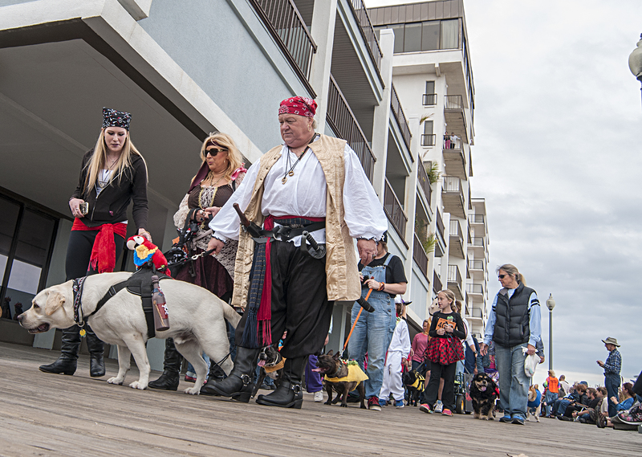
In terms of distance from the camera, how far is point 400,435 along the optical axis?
2758 millimetres

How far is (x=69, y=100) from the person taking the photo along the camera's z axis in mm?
6730

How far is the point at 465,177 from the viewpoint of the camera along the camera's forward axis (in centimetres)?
4238

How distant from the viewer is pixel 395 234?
18.5 meters

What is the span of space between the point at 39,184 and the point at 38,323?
714 centimetres

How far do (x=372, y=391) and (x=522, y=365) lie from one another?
215 cm

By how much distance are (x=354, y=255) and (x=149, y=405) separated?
1.90 meters

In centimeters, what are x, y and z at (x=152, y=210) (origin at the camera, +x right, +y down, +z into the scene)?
(-337, -37, 1081)

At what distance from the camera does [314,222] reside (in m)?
3.84

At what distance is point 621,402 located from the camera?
13430 millimetres

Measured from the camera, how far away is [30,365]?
5.08 metres

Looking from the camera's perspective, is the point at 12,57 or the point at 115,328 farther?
the point at 12,57

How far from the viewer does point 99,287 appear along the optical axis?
395 cm

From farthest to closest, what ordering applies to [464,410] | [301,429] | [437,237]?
[437,237] → [464,410] → [301,429]

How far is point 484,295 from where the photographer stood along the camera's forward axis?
2613 inches

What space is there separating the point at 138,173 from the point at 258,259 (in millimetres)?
1554

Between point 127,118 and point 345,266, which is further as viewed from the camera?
point 127,118

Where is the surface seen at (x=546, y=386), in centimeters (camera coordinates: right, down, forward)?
(1036, 725, 2477)

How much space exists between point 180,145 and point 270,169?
411 centimetres

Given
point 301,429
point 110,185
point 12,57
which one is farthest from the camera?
point 12,57

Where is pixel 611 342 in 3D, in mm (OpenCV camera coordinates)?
(7405, 2901, 13750)

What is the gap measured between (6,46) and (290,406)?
14.9 ft

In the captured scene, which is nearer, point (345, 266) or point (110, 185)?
point (345, 266)
